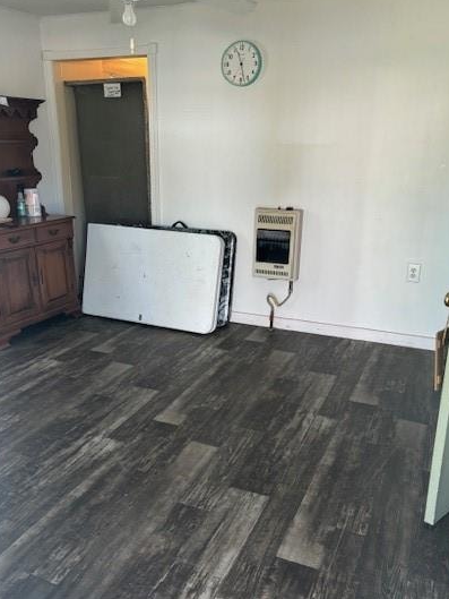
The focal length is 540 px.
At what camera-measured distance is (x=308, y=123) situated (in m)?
3.88

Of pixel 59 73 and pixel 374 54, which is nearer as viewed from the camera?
pixel 374 54

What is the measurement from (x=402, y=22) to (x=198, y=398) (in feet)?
8.75

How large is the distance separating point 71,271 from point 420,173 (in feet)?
9.03

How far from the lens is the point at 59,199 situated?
4.83 meters

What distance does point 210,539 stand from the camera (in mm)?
2054

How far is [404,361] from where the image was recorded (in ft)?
12.1

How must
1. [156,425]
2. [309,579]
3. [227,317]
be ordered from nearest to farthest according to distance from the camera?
[309,579], [156,425], [227,317]

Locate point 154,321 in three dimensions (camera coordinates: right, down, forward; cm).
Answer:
(-56, 17, 432)

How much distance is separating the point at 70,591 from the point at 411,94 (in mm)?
3394

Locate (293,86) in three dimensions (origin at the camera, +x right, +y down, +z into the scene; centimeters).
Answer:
(48, -149, 387)

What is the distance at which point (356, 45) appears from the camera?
3635 mm

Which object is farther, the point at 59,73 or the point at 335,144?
the point at 59,73

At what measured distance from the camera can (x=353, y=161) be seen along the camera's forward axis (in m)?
3.82

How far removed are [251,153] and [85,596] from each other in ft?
10.5

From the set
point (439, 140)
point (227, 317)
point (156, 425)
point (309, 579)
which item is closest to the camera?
point (309, 579)

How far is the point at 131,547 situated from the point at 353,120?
3042mm

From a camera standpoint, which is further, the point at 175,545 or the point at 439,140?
the point at 439,140

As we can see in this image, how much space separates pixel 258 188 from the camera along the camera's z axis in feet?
13.6

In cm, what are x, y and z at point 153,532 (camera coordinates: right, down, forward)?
(-28, 92, 208)

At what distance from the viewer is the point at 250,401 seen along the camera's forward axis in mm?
3135

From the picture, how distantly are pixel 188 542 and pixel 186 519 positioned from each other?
14cm

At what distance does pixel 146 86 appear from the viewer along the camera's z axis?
452 centimetres
